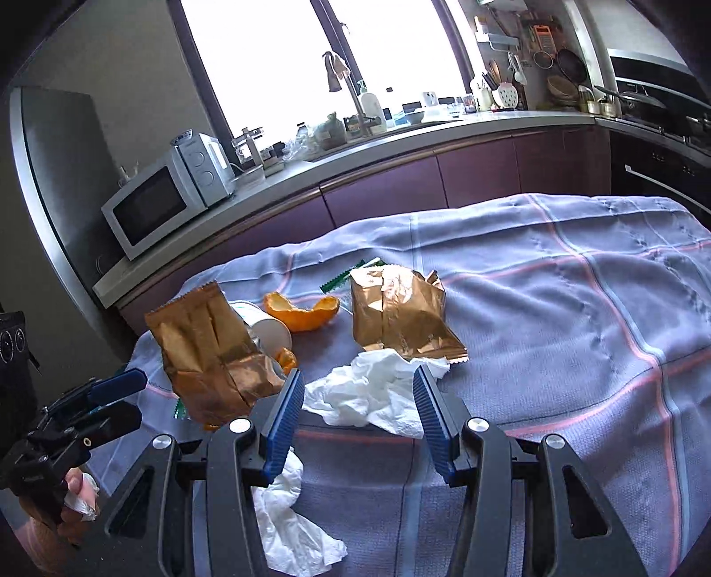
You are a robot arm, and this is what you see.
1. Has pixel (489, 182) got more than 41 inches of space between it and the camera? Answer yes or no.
No
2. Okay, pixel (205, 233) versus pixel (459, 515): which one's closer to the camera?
pixel (459, 515)
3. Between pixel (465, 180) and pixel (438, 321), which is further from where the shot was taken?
pixel (465, 180)
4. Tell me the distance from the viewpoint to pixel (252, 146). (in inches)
32.7
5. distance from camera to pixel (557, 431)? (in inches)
4.2
